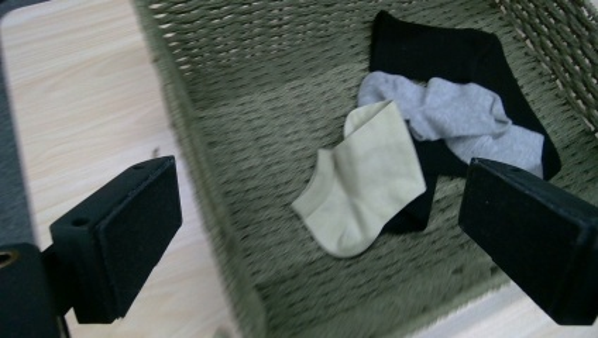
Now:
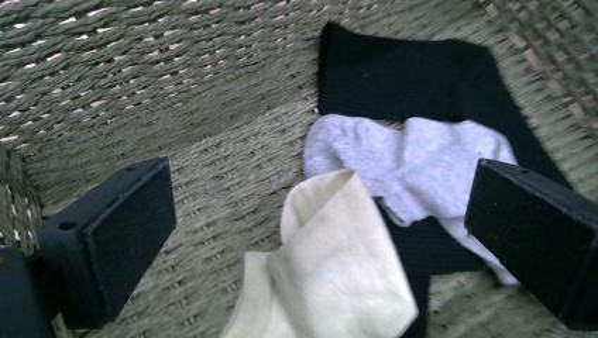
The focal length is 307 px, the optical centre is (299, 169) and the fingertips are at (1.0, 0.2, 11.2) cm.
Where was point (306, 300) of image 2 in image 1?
[357, 174]
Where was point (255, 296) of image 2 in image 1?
[324, 172]
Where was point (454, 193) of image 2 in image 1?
[457, 122]
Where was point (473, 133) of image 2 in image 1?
[476, 91]
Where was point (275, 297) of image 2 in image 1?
[336, 176]
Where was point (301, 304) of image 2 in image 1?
[353, 176]
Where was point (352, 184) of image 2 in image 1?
[390, 107]
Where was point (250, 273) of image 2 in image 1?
[322, 159]
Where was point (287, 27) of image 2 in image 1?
[353, 12]
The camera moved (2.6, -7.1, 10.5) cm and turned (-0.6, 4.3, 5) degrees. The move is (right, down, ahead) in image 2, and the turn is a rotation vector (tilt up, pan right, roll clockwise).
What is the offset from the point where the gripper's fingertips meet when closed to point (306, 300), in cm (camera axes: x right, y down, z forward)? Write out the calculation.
Match in image 1: (357, 174)
Lens distortion: small
With the camera's turn undone = (357, 174) rotated by (0.6, -4.3, -5) degrees = (334, 167)
Shift in y = 167 − 300 = -133 px
Pixels from centre = 167 − 169 = -2 px
Depth = (focal length × move down − pixels from centre × move ahead) / shift = (307 × (-7.1) − (-2) × 10.5) / (-133) = (-2179.7 − (-21)) / (-133) = -2158.7 / (-133) = 16.2 cm
Right of the camera = (x − centre x) × depth / focal length = (306 − 299) × 16.2 / 307 = 0.4 cm
Down from the camera = (y − centre y) × depth / focal length = (300 − 169) × 16.2 / 307 = 6.9 cm
From the fingertips = (right, down, depth) − fingertips = (0.4, 6.9, 16.2) − (1.0, 0.2, 11.2) = (-0.6, 6.7, 5.0) cm
Between the fingers? no
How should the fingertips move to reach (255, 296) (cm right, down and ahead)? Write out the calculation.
Match in image 1: (324, 172)
Lens distortion: small
With the camera's turn undone = (324, 172) rotated by (0.6, -4.3, -5) degrees = (301, 168)
Shift in y = 168 − 296 = -128 px
Pixels from centre = 168 − 169 = -1 px
Depth = (focal length × move down − pixels from centre × move ahead) / shift = (307 × (-7.1) − (-1) × 10.5) / (-128) = (-2179.7 − (-10.5)) / (-128) = -2169.2 / (-128) = 16.9 cm
Right of the camera = (x − centre x) × depth / focal length = (255 − 299) × 16.9 / 307 = -2.4 cm
Down from the camera = (y − centre y) × depth / focal length = (296 − 169) × 16.9 / 307 = 7.0 cm
From the fingertips = (right, down, depth) − fingertips = (-2.4, 7.0, 16.9) − (1.0, 0.2, 11.2) = (-3.4, 6.8, 5.7) cm
Between the fingers? no
